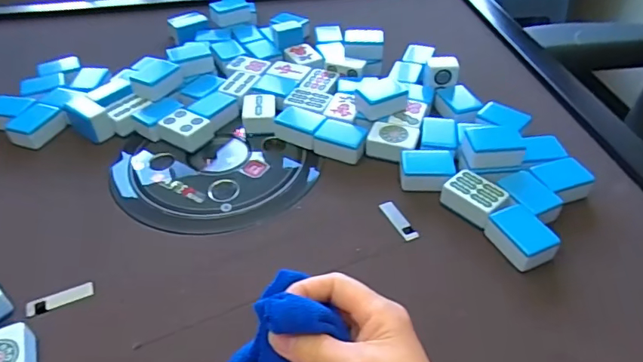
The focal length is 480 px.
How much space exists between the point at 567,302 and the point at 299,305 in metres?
0.255

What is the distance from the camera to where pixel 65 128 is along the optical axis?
578 mm

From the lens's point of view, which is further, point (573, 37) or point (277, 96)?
point (573, 37)

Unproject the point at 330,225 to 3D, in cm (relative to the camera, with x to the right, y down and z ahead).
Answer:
(0.8, 4.3, 46.6)

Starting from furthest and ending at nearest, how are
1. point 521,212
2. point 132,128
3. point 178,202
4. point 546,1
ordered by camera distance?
point 546,1 → point 132,128 → point 178,202 → point 521,212

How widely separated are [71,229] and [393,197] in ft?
1.040

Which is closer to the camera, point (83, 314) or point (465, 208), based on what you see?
point (83, 314)

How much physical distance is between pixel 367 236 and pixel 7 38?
29.05 inches

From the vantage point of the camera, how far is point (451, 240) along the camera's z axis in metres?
0.447

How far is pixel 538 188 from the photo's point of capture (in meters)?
0.459

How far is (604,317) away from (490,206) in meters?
0.127

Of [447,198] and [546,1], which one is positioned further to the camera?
[546,1]

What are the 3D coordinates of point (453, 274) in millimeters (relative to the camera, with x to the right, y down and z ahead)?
(116, 82, 424)

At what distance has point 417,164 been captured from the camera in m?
0.488

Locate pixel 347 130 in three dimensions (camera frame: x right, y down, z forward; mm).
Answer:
(29, -56, 532)

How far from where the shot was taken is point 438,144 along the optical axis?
514 millimetres

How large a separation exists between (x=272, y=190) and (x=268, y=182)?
0.011 meters

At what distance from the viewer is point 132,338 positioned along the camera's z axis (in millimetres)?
382

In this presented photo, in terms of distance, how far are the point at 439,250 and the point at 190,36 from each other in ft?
1.609

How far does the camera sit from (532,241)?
0.412 metres

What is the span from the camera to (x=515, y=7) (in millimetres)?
1526

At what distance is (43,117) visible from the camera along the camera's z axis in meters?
0.567

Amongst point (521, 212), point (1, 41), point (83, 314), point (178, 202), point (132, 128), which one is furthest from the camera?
point (1, 41)
